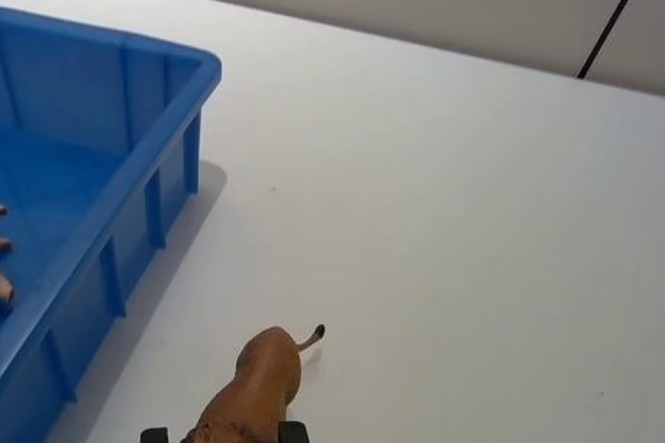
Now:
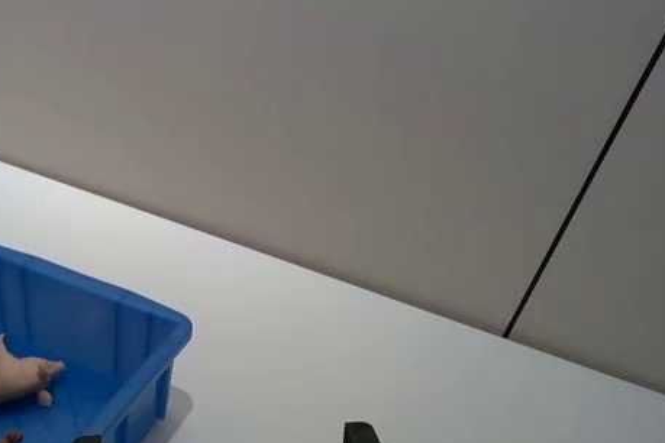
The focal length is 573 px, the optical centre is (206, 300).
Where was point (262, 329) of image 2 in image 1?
[294, 91]
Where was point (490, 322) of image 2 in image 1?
[563, 62]
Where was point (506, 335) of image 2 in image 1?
[582, 75]
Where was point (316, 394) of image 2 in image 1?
[369, 152]
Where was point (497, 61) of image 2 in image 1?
out of view
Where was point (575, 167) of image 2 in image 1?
out of view
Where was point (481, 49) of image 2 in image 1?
out of view
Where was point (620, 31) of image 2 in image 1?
out of view
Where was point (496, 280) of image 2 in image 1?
out of view
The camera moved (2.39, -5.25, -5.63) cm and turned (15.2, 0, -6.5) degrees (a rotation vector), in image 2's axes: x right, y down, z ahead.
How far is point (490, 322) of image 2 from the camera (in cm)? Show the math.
Same point in image 1: (563, 62)
Lens distortion: small
With the camera's turn undone = (563, 62) rotated by (-15.2, 0, 6.5) degrees = (556, 264)
Disparity in x = 556 - 490 = 66 px
Pixels from centre = 556 - 206 = 350 px
Depth = (focal length * move right - pixels from centre * move ahead) / disparity = (573 * 2.39 - 350 * (-5.63)) / 66 = (1369.47 - (-1970.5)) / 66 = 3339.97 / 66 = 50.6 cm
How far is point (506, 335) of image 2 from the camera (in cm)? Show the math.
Same point in image 1: (582, 75)
Lens distortion: small
With the camera's turn undone = (582, 75) rotated by (-15.2, 0, 6.5) degrees = (575, 278)
Disparity in x = 575 - 506 = 69 px
Pixels from centre = 575 - 206 = 369 px
Depth = (focal length * move right - pixels from centre * move ahead) / disparity = (573 * 2.39 - 369 * (-5.63)) / 69 = (1369.47 - (-2077.47)) / 69 = 3446.94 / 69 = 50.0 cm
